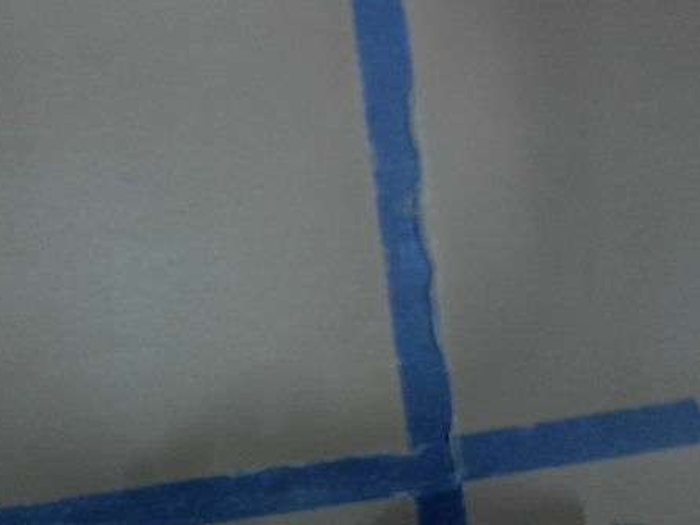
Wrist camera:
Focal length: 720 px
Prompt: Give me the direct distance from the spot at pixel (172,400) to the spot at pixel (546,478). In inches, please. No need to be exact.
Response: Approx. 3 in

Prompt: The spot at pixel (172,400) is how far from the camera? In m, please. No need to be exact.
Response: Approx. 0.14 m

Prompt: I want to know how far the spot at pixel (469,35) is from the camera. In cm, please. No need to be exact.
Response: Approx. 14 cm

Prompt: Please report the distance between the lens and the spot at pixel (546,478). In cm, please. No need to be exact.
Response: Approx. 15 cm

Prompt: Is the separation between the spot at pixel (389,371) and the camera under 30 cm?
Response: Yes

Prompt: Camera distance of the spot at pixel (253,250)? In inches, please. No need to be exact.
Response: Approx. 6 in

